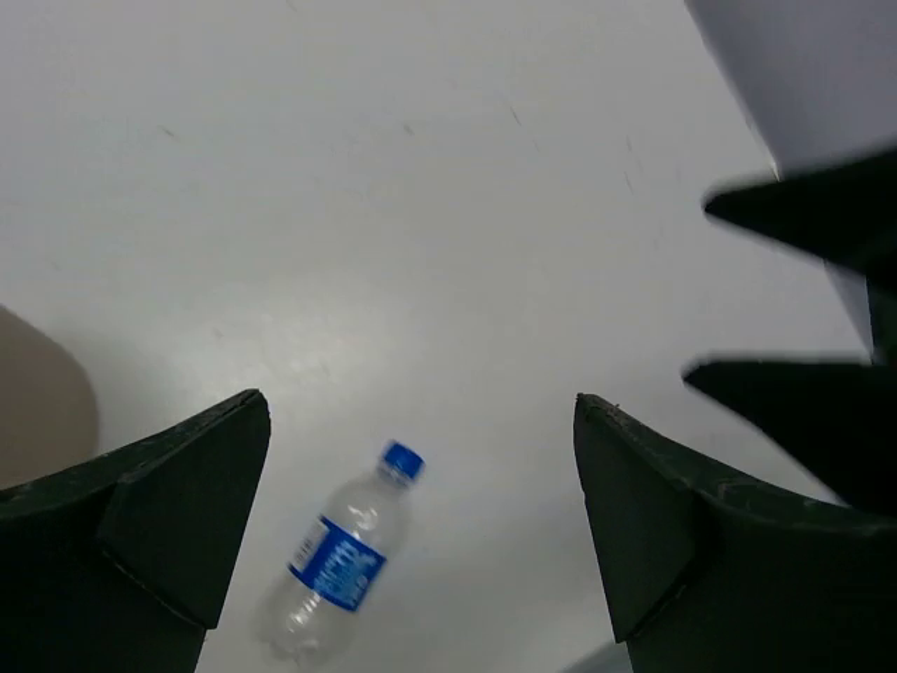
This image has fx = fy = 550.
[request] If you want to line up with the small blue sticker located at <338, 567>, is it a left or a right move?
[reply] left
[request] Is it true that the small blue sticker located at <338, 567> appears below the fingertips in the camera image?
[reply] yes
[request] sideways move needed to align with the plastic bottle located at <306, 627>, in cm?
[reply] left by 8.3
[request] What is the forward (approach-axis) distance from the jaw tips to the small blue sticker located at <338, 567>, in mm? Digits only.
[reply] 30
